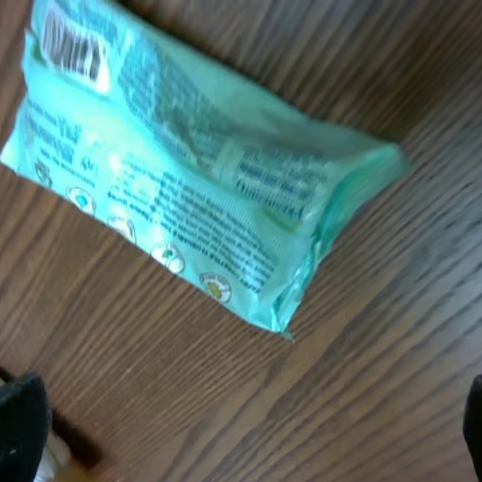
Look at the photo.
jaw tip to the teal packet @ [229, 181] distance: 6.4 centimetres.
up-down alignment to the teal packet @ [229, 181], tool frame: 3.3 centimetres up.
